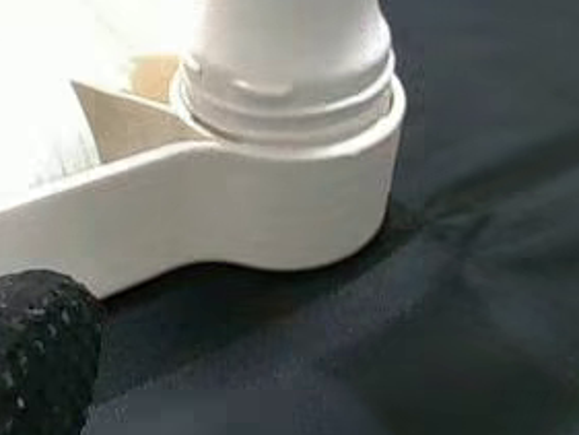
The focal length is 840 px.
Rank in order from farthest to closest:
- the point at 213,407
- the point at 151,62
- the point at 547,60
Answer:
the point at 547,60, the point at 151,62, the point at 213,407

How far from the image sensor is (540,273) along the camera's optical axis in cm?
24.8

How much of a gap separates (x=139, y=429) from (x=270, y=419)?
32 millimetres

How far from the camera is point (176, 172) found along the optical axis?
22.5 cm

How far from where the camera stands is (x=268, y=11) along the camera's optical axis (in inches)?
8.49

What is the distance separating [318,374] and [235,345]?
2.3 centimetres

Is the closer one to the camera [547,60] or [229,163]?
[229,163]

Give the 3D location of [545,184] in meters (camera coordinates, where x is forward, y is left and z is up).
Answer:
(0.280, -0.086, 0.011)

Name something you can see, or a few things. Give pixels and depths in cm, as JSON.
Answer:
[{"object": "socket", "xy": [293, 153], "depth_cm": 22.2}]

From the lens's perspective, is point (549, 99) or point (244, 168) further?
point (549, 99)

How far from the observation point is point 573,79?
0.331 m

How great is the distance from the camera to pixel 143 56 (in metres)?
0.270

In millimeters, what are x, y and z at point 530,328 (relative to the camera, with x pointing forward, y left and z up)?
(229, -66, -31)

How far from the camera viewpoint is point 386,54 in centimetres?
23.4

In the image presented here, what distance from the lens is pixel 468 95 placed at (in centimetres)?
32.2

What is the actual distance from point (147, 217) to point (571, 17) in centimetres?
23.9

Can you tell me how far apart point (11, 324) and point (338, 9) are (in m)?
0.157

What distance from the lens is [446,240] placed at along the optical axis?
257 mm
